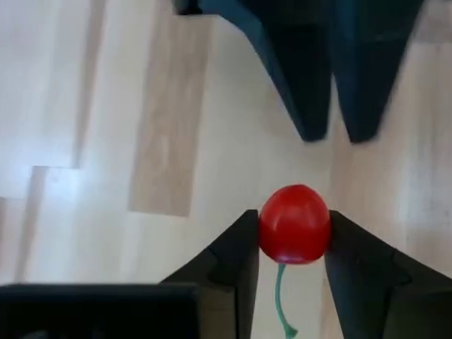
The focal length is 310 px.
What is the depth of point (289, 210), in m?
0.091
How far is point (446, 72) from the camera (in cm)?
17.2
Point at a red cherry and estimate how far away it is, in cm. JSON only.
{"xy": [295, 232], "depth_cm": 8.9}
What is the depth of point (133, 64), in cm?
22.0
